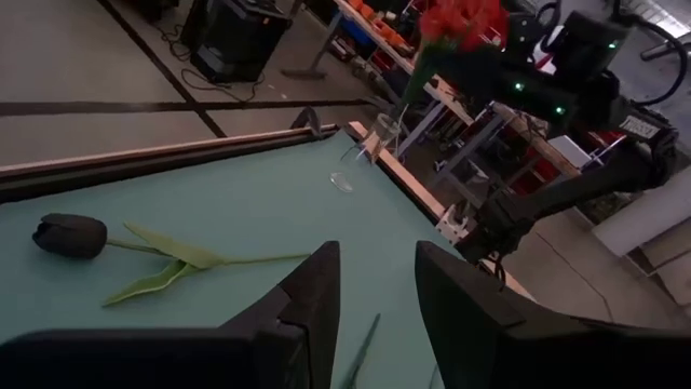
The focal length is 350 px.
How far does the camera sit from the dark tulip at column 70, row 236 (cm)? Digits only.
27.4
Which side would I find the dark tulip at column 70, row 236 on relative to my fingers, left or right?
left
